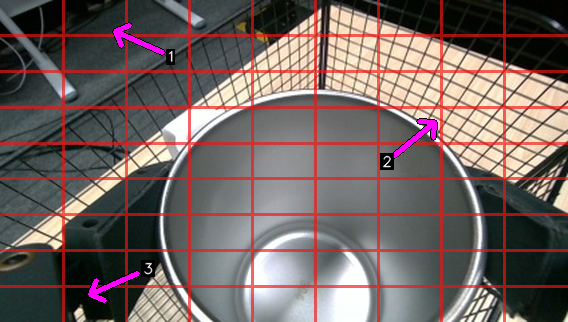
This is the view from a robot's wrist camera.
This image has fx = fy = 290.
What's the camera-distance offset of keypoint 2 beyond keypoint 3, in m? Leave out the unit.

0.28

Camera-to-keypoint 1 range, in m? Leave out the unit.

1.63

